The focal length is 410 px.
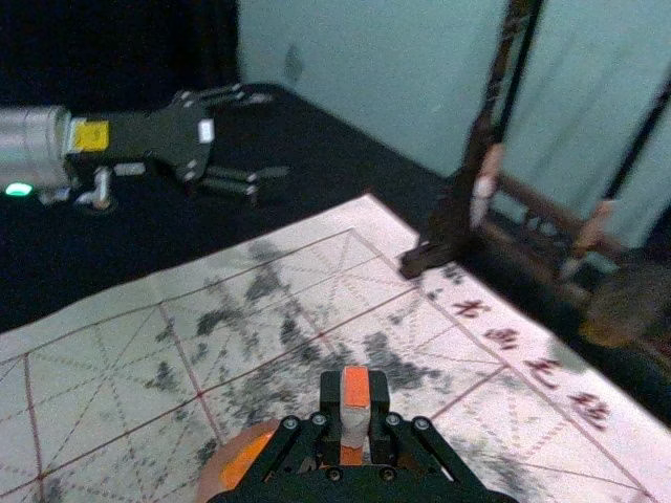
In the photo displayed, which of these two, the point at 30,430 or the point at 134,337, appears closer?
the point at 30,430

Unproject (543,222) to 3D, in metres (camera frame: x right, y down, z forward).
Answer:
(0.145, -0.020, 0.283)

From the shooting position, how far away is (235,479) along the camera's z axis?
0.230 m

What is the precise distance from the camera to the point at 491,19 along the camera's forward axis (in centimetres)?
38.8

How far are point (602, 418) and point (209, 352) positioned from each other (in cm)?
27.6

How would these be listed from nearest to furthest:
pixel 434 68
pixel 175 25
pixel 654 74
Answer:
1. pixel 654 74
2. pixel 434 68
3. pixel 175 25

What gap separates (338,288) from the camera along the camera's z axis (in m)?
0.362

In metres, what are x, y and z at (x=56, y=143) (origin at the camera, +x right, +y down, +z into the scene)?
(-0.181, -0.071, 0.268)

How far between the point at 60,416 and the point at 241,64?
76.6cm

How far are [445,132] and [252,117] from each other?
30.6cm

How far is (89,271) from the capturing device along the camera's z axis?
0.371m

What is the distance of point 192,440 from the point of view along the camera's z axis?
261 mm

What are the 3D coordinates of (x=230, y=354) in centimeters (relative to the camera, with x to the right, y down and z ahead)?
(-7.7, 7.8, 31.1)

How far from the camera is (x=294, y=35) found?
0.669m

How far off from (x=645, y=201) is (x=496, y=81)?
17.3 centimetres

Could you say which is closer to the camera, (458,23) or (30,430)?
(30,430)

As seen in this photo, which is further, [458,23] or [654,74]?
[458,23]

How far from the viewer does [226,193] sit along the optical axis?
285 mm

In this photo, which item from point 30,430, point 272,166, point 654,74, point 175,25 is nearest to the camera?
point 30,430

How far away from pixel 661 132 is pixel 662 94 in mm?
153

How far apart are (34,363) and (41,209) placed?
21.0cm

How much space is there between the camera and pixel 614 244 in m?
0.244

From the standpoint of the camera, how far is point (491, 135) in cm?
29.6
